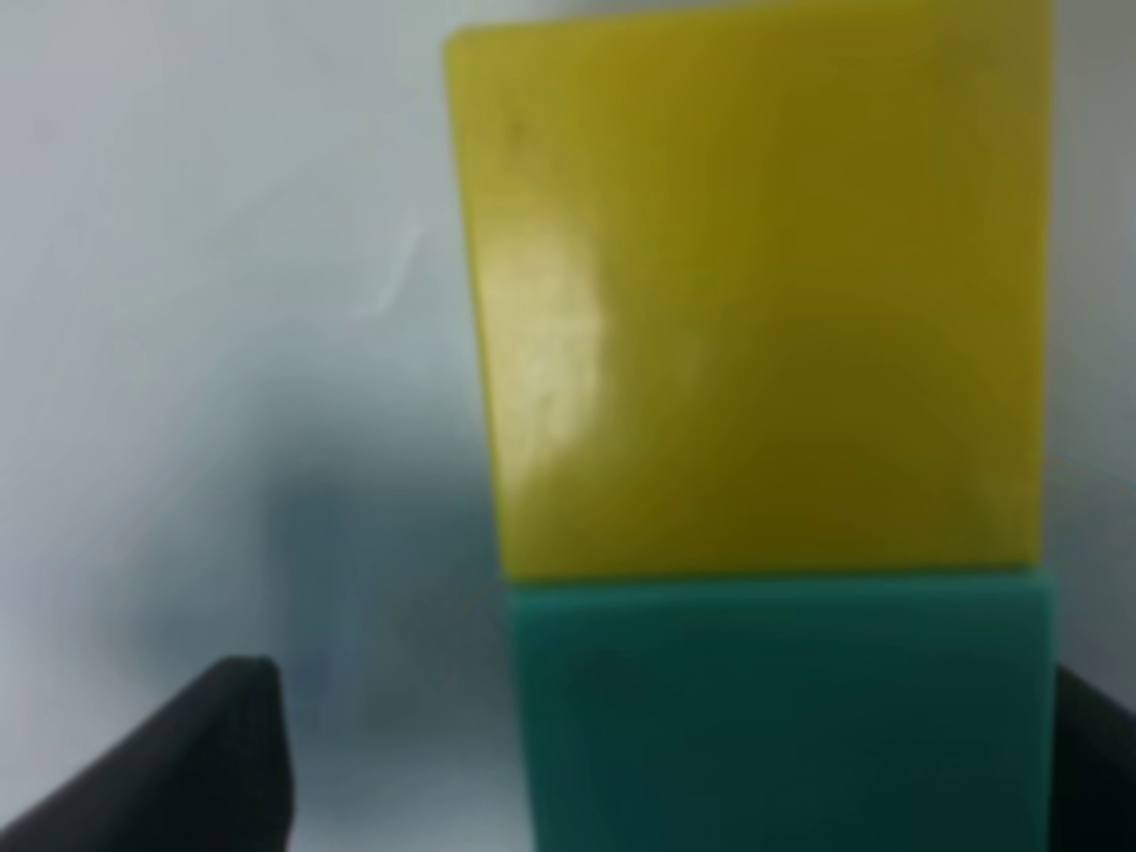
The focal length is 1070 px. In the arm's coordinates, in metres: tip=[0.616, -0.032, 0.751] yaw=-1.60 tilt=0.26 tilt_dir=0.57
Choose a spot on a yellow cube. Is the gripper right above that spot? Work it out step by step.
Yellow cube: at (746, 302)
Going straight down, the gripper lands at: (606, 707)
Offset right in the image ≈ 0.014 m
Offset up in the image ≈ 0.046 m
Image right, in the arm's axes = (cos(yaw), sin(yaw)) = (cos(-1.60), sin(-1.60)) = (-0.029, -1.000)
Image up, in the arm's axes = (-sin(yaw), cos(yaw)) = (1.000, -0.029)
Move = offset right × image right + offset up × image up = 0.014 × (-0.029, -1.000) + 0.046 × (1.000, -0.029) = (0.046, -0.015) m
Target = tip + move = (0.616, -0.032) + (0.046, -0.015) = (0.662, -0.047) m
Distance to move = √(0.046² + (-0.015)²) = 0.048 m
Lined up (within 0.02 m)? 0.048 ≥ 0.02, so no
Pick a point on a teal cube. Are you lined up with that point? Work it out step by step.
Teal cube: at (781, 719)
Going straight down, the gripper lands at: (606, 707)
Offset right in the image ≈ 0.018 m
Offset up in the image ≈ 0.012 m
Image right, in the arm's axes = (cos(yaw), sin(yaw)) = (cos(-1.60), sin(-1.60)) = (-0.029, -1.000)
Image up, in the arm's axes = (-sin(yaw), cos(yaw)) = (1.000, -0.029)
Move = offset right × image right + offset up × image up = 0.018 × (-0.029, -1.000) + 0.012 × (1.000, -0.029) = (0.011, -0.018) m
Target = tip + move = (0.616, -0.032) + (0.011, -0.018) = (0.627, -0.050) m
Distance to move = √(0.011² + (-0.018)²) = 0.021 m
Lined up (within 0.02 m)? 0.021 ≥ 0.02, so no
